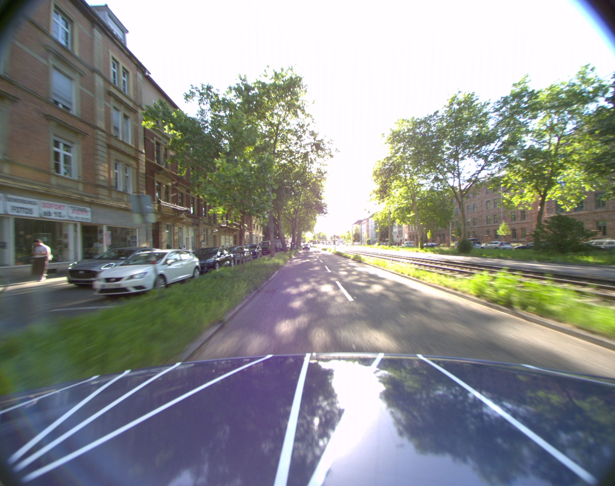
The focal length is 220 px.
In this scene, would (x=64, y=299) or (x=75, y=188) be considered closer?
(x=64, y=299)

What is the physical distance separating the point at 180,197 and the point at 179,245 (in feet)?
16.6

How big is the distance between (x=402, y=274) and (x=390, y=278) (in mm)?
599

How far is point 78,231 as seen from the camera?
1358 cm

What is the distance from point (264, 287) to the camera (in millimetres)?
8106

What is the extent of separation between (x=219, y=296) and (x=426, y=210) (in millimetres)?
40322

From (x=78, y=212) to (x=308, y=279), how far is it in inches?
536

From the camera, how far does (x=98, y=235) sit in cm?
1706

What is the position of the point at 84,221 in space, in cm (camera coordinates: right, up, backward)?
(-1298, 141, -1252)

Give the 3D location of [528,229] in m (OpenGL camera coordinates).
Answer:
(45.11, 3.35, -44.43)

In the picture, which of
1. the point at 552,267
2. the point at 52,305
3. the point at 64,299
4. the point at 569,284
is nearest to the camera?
the point at 52,305

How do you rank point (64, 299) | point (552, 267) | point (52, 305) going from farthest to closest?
point (552, 267), point (64, 299), point (52, 305)

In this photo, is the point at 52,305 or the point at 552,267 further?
the point at 552,267

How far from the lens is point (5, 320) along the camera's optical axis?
5.35 metres

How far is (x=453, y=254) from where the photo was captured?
88.8 feet

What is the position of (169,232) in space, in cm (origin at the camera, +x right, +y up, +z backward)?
(-1371, 129, -2124)

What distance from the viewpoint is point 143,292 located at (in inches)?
253

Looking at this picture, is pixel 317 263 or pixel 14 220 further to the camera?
pixel 317 263

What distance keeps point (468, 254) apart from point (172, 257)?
30071mm

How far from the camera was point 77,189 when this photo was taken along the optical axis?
12.4 m

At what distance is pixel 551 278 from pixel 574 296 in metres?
3.30

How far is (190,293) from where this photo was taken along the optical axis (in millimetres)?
5946

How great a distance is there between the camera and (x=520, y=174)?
72.2 ft
